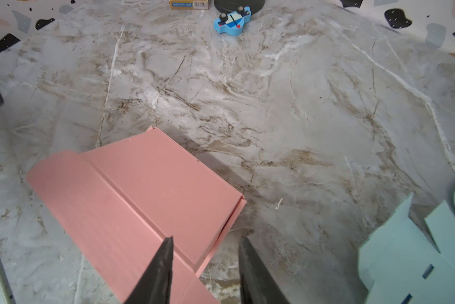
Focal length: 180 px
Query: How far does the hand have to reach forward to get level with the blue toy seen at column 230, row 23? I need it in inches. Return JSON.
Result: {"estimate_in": 14.2}
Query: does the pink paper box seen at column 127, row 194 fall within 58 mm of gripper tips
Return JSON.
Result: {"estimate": false}
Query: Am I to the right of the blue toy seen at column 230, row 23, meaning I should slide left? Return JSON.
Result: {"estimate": false}
